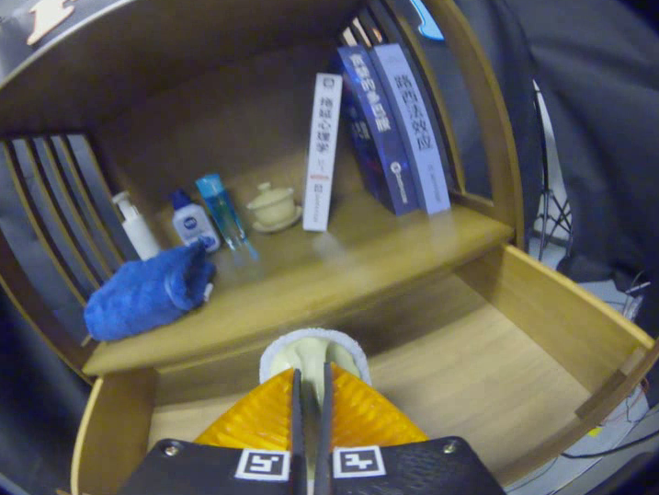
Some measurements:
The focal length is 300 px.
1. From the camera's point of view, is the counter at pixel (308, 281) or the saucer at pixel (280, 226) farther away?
the saucer
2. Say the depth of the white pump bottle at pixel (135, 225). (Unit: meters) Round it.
0.45 m
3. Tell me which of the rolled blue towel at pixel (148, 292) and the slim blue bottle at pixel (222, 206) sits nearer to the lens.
the rolled blue towel
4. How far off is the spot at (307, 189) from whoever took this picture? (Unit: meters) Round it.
0.41 m
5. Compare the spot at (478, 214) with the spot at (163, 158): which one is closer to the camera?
the spot at (478, 214)
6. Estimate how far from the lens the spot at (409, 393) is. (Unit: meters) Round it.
0.27 m
